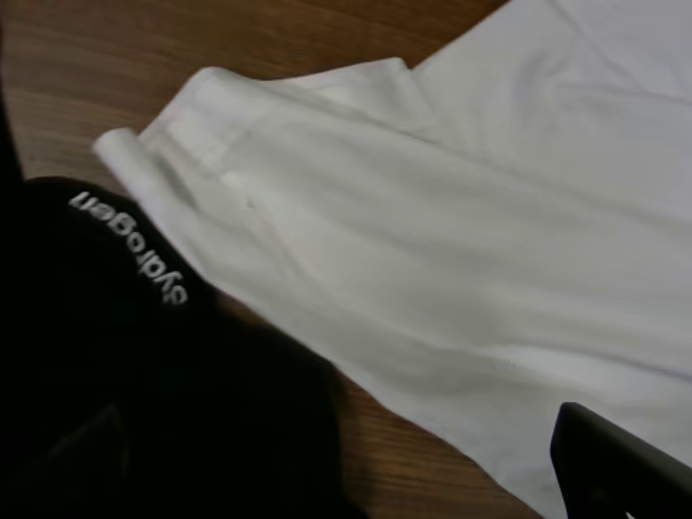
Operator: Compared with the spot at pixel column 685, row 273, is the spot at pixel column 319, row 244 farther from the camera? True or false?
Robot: False.
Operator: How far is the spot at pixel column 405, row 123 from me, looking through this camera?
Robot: 22.1 cm.
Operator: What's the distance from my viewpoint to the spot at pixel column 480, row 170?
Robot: 22.7 cm.
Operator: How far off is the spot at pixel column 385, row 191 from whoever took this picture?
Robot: 21.5 cm.
